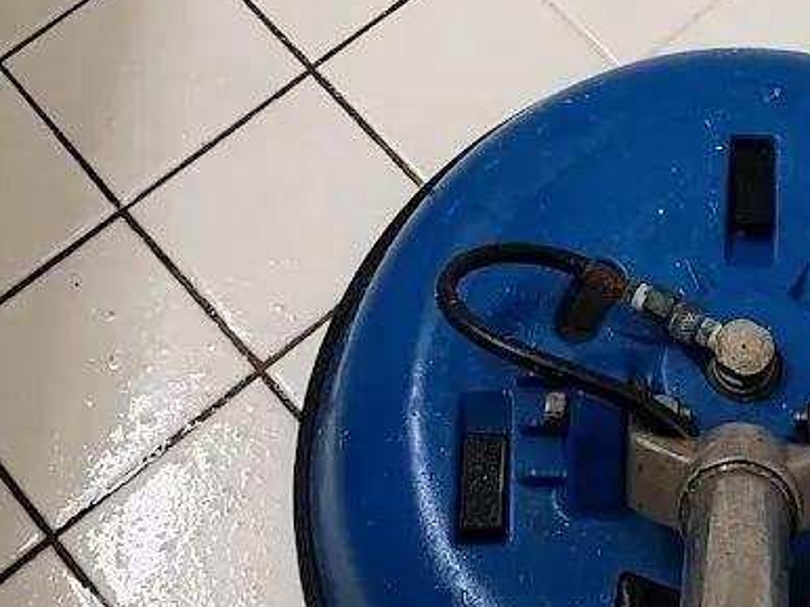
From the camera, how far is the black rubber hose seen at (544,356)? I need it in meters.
Roughly 0.92 m from the viewpoint.

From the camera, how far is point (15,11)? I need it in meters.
Roughly 1.20 m from the viewpoint.

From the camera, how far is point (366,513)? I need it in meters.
Roughly 0.98 m from the viewpoint.

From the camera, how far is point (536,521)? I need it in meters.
Roughly 0.96 m from the viewpoint.

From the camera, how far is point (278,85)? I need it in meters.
Roughly 1.18 m from the viewpoint.

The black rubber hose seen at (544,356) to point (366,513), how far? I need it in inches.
Roughly 5 in.

